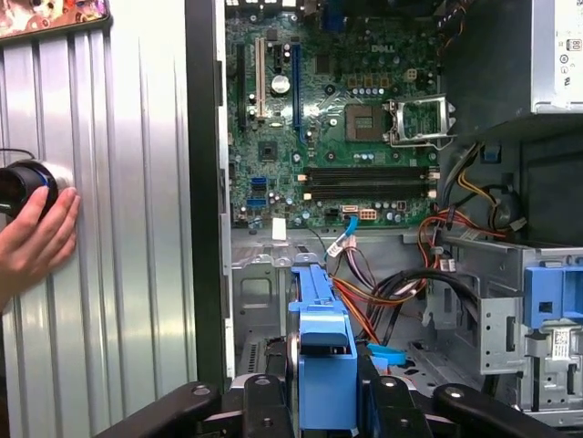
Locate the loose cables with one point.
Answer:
(393, 294)

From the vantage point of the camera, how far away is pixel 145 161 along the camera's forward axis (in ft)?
1.356

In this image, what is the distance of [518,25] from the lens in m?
0.285

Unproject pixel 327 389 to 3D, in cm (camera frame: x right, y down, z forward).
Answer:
(1.3, 5.8, 12.6)

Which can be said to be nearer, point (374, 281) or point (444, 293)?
point (444, 293)

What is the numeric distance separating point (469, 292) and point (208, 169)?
9.89 inches

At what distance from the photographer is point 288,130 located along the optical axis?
1.326ft

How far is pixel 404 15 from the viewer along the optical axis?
0.354 meters

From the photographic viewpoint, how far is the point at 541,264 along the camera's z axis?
27.6 centimetres

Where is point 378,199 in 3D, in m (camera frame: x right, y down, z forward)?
(0.099, -0.027, 0.409)

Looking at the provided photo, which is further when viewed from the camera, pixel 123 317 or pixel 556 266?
pixel 123 317

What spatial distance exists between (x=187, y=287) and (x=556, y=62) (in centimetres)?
40.9

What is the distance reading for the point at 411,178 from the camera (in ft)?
1.346

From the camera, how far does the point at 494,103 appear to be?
32.0cm

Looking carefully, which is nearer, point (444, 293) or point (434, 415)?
point (434, 415)

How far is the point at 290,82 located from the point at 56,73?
26.5 cm

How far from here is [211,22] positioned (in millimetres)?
246

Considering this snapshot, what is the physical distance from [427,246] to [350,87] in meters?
0.201
